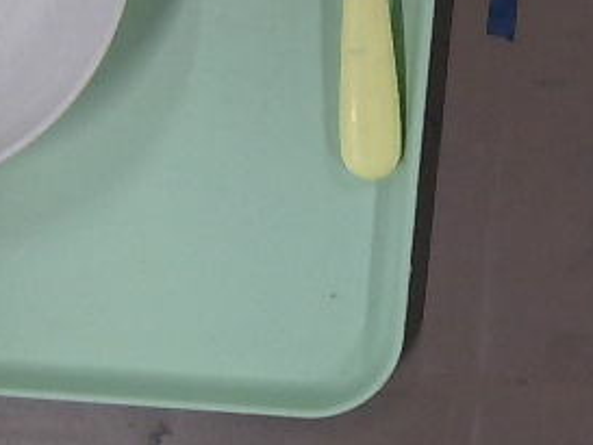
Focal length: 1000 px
Measured from the camera, the spot at (120,346) is 392 mm away.
The distance separating the spot at (515,400) and the spot at (153,229) is roughly 153 mm.
Measured from the camera, the spot at (518,248) is 371 mm away.
